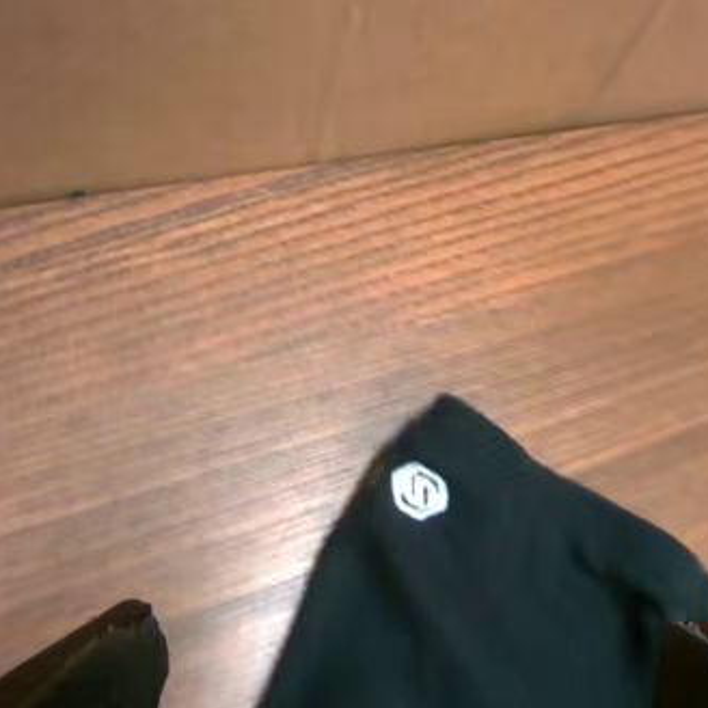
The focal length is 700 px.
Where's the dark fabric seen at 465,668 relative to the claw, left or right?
Right
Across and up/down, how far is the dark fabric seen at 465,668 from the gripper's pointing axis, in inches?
Right: 0.7 in / down: 4.9 in
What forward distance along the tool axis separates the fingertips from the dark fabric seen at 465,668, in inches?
About 4.3 in
